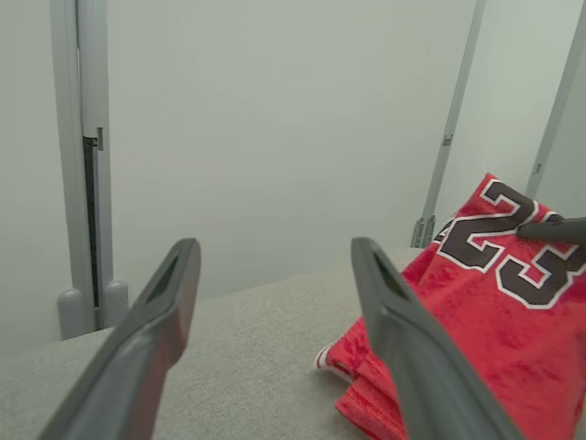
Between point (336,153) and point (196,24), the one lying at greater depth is point (336,153).
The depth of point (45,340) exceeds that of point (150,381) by 53.1 cm.
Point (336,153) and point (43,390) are 73.7 cm apart.
